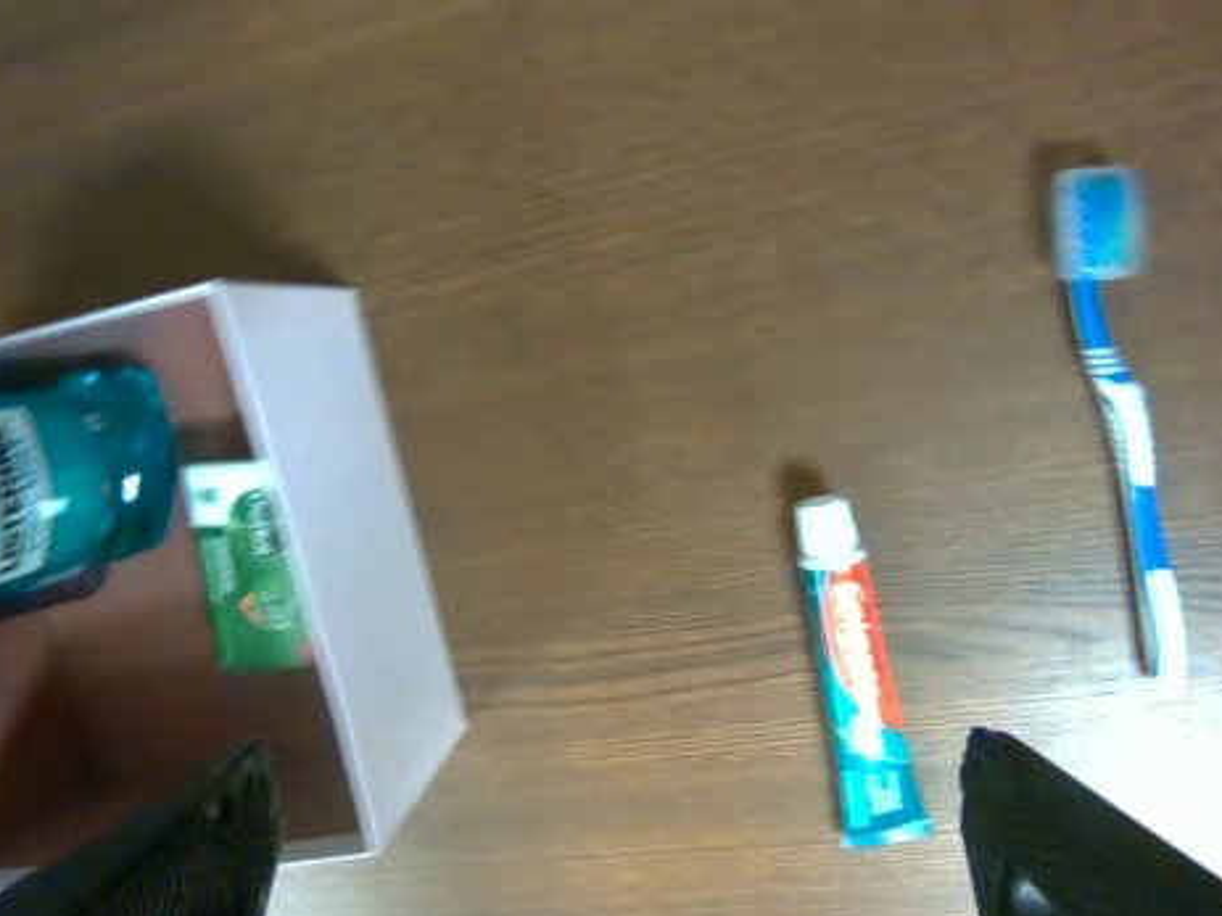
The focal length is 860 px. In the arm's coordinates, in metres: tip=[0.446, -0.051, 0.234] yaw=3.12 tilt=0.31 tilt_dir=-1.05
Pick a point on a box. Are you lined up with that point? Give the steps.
Box: at (64, 716)
Spot straight below the gripper: (704, 459)
Offset right in the picture ~ -0.292 m
Offset up in the picture ~ -0.130 m
Picture right, in the arm's axes = (cos(yaw), sin(yaw)) = (cos(3.12), sin(3.12)) = (-1.000, 0.022)
Picture up, in the arm's axes = (-sin(yaw), cos(yaw)) = (-0.022, -1.000)
Move = offset right * picture right + offset up * picture up = -0.292 * (-1.000, 0.022) + (-0.130) * (-0.022, -1.000) = (0.295, 0.124) m
New position = tip + move = (0.446, -0.051) + (0.295, 0.124) = (0.741, 0.073) m
Length of the move = sqrt(0.295**2 + 0.124**2) = 0.320 m
Lined up (within 0.02 m)? 0.320 >= 0.02, so no
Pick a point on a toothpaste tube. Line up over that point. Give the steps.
Toothpaste tube: at (885, 817)
Spot straight below the gripper: (704, 459)
Offset right in the picture ~ 0.074 m
Offset up in the picture ~ -0.137 m
Picture right, in the arm's axes = (cos(yaw), sin(yaw)) = (cos(3.12), sin(3.12)) = (-1.000, 0.022)
Picture up, in the arm's axes = (-sin(yaw), cos(yaw)) = (-0.022, -1.000)
Move = offset right * picture right + offset up * picture up = 0.074 * (-1.000, 0.022) + (-0.137) * (-0.022, -1.000) = (-0.071, 0.139) m
New position = tip + move = (0.446, -0.051) + (-0.071, 0.139) = (0.375, 0.088) m
Length of the move = sqrt((-0.071)**2 + 0.139**2) = 0.156 m
Lined up before the move (within 0.02 m)? 0.156 >= 0.02, so no
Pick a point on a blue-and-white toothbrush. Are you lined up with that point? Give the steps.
Blue-and-white toothbrush: at (1096, 194)
Spot straight below the gripper: (704, 459)
Offset right in the picture ~ 0.127 m
Offset up in the picture ~ 0.095 m
Picture right, in the arm's axes = (cos(yaw), sin(yaw)) = (cos(3.12), sin(3.12)) = (-1.000, 0.022)
Picture up, in the arm's axes = (-sin(yaw), cos(yaw)) = (-0.022, -1.000)
Move = offset right * picture right + offset up * picture up = 0.127 * (-1.000, 0.022) + 0.095 * (-0.022, -1.000) = (-0.129, -0.092) m
New position = tip + move = (0.446, -0.051) + (-0.129, -0.092) = (0.317, -0.143) m
Length of the move = sqrt((-0.129)**2 + (-0.092)**2) = 0.158 m
Lined up (within 0.02 m)? 0.158 >= 0.02, so no
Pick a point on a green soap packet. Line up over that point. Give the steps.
Green soap packet: at (228, 487)
Spot straight below the gripper: (704, 459)
Offset right in the picture ~ -0.186 m
Offset up in the picture ~ -0.013 m
Picture right, in the arm's axes = (cos(yaw), sin(yaw)) = (cos(3.12), sin(3.12)) = (-1.000, 0.022)
Picture up, in the arm's axes = (-sin(yaw), cos(yaw)) = (-0.022, -1.000)
Move = offset right * picture right + offset up * picture up = -0.186 * (-1.000, 0.022) + (-0.013) * (-0.022, -1.000) = (0.186, 0.009) m
New position = tip + move = (0.446, -0.051) + (0.186, 0.009) = (0.632, -0.042) m
Length of the move = sqrt(0.186**2 + 0.009**2) = 0.186 m
Lined up before the move (within 0.02 m)? 0.186 >= 0.02, so no
